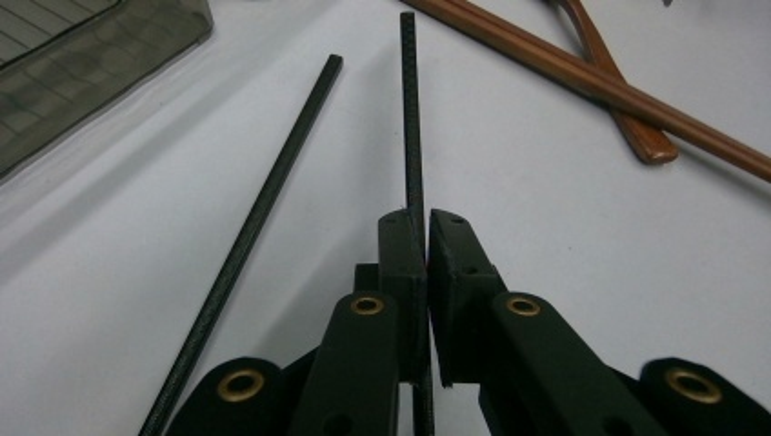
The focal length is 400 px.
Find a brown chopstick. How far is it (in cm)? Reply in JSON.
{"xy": [664, 117], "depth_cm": 17.2}
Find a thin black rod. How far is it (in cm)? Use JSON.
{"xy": [159, 415], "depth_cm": 10.7}
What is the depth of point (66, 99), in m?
0.14
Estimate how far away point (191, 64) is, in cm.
17.2
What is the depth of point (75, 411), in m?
0.11
